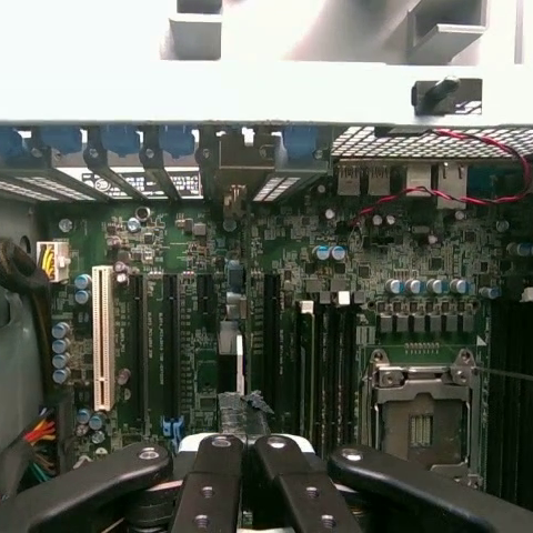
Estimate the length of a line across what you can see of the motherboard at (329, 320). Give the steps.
Real size ~ 27.5 cm
Edge pixels: (52, 309), (491, 327)
Size in the image = sqrt((491 - 52)**2 + (327 - 309)**2) = 439 px
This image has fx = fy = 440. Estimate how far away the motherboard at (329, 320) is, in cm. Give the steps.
Distance = focal length * real size / size in the image = 440 * 27.5 / 439 = 27.6 cm
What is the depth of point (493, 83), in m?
0.119
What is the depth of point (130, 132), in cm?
14.7
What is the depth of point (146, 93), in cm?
11.7
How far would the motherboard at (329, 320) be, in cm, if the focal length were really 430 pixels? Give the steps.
Distance = focal length * real size / size in the image = 430 * 27.5 / 439 = 26.9 cm
